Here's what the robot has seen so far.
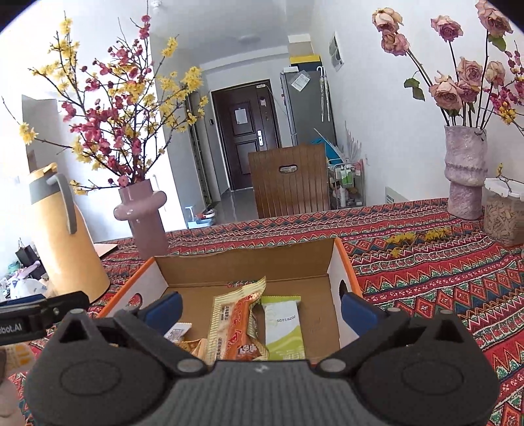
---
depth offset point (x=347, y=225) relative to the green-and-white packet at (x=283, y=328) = 29.7 cm
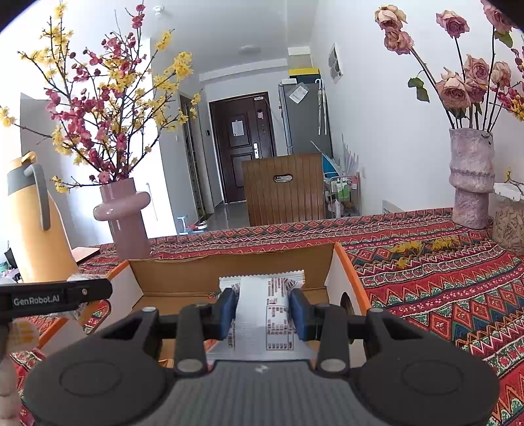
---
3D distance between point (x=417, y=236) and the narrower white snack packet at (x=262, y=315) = 46.7 cm
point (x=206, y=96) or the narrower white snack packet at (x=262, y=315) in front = the narrower white snack packet at (x=262, y=315)
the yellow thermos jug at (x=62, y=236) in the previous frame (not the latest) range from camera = 36.4 cm
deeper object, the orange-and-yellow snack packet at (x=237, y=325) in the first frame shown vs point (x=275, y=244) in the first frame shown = point (x=275, y=244) in the first frame shown
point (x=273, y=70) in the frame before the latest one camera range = 371.4 cm
